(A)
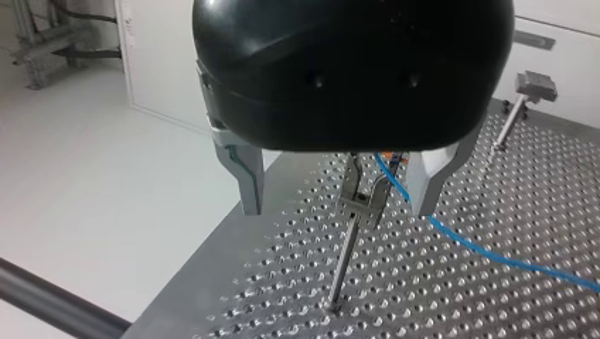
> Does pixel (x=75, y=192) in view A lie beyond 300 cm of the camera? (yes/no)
No.
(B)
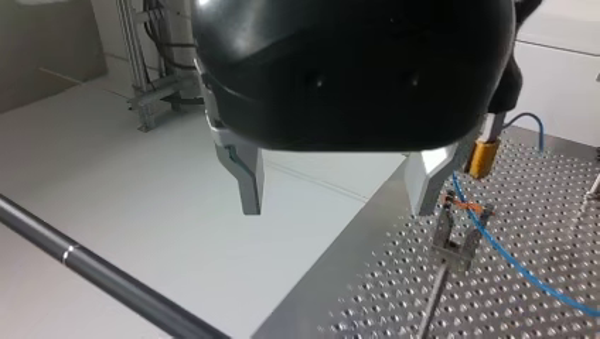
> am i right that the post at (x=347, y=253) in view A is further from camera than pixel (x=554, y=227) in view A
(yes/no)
No.
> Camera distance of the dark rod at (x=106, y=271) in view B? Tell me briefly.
Roughly 48.7 cm.
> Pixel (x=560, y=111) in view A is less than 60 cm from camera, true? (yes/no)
No.
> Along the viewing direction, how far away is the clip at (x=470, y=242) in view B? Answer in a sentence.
It's roughly 32.0 cm from the lens.
